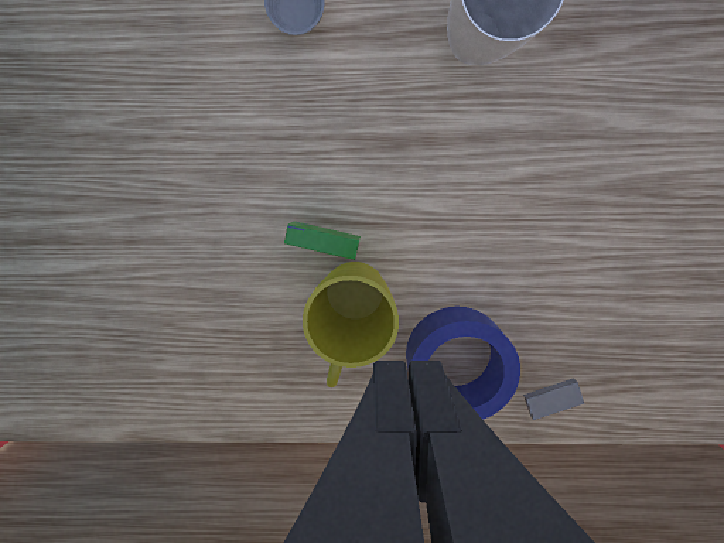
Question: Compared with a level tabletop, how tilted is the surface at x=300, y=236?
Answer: 1°.

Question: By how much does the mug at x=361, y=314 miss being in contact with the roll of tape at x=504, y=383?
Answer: 4 cm.

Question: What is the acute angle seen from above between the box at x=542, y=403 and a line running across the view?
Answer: 21°.

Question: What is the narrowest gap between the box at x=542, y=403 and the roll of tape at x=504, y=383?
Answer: 4 cm.

